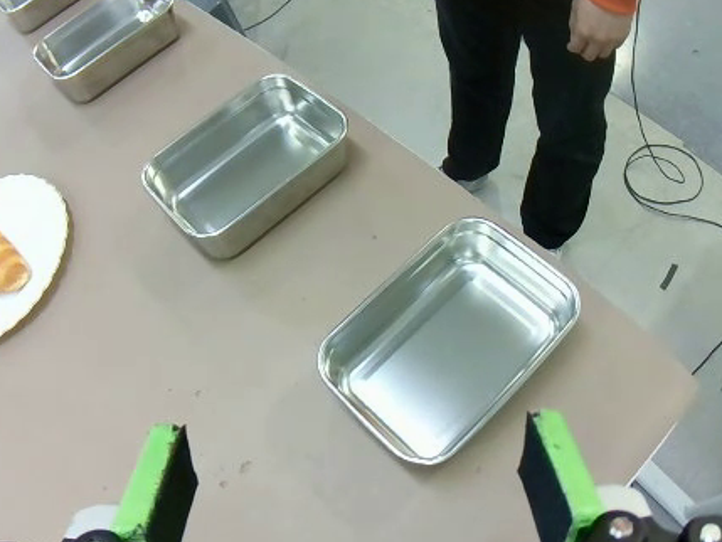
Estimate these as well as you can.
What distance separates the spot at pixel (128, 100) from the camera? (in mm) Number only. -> 684
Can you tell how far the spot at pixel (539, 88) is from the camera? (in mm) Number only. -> 1040
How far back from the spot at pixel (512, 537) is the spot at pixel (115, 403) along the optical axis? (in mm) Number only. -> 87
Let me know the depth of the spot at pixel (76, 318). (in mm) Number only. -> 540
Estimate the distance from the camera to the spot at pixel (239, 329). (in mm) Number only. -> 514
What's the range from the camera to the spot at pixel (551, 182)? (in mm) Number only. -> 1254
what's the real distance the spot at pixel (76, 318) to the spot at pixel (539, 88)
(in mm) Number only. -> 867
